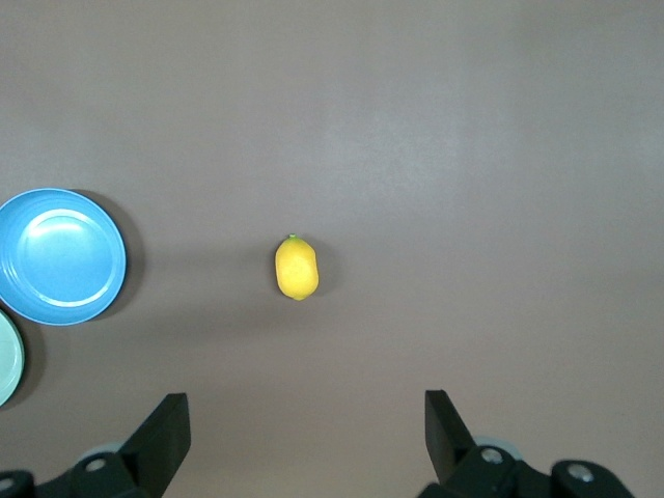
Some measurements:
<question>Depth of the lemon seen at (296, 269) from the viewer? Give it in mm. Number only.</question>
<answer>543</answer>
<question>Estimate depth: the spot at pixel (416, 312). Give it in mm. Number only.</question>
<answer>614</answer>
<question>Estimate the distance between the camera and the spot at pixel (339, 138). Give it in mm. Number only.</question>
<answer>581</answer>
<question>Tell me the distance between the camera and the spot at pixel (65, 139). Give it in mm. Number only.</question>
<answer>570</answer>
